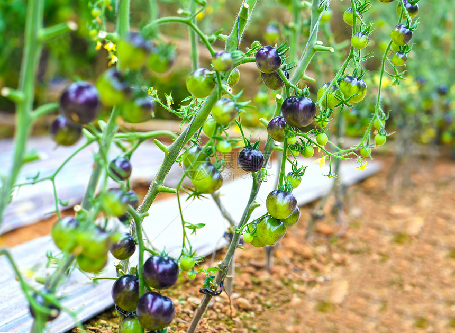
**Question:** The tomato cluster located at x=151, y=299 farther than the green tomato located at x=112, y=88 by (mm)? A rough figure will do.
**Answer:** 65 mm.

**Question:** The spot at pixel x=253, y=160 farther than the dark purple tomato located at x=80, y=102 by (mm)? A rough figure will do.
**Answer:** 132 mm.

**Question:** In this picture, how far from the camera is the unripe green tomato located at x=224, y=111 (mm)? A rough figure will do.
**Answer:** 446 mm.

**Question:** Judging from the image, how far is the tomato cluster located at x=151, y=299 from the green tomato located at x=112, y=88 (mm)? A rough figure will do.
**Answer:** 183 mm.

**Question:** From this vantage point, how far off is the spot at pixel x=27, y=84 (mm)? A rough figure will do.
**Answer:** 395 mm.

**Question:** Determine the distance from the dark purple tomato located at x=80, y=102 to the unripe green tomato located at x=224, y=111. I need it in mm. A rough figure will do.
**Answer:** 115 mm.

